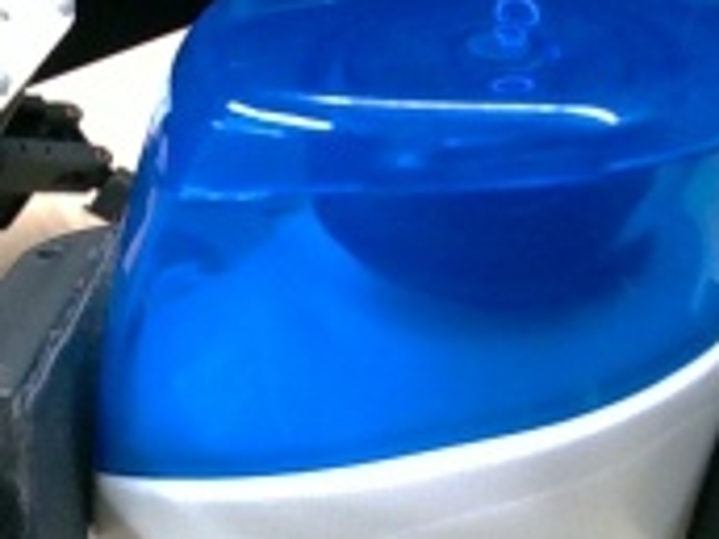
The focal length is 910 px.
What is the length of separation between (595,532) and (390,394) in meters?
0.022

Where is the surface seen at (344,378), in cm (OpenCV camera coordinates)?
(-0.1, 0.8, 6.9)

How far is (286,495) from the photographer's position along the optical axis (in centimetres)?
7.2

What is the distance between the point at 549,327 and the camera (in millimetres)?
68

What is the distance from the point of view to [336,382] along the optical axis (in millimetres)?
69

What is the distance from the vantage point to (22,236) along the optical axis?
1.241 ft

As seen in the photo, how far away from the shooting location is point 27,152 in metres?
0.313

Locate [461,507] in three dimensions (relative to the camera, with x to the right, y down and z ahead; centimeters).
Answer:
(0.8, 1.8, 7.2)

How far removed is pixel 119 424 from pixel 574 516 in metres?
0.038

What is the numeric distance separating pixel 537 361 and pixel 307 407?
1.8 centimetres

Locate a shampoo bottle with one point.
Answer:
(441,244)

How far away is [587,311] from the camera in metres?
0.068

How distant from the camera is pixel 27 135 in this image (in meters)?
0.322

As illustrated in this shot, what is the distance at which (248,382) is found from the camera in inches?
2.77
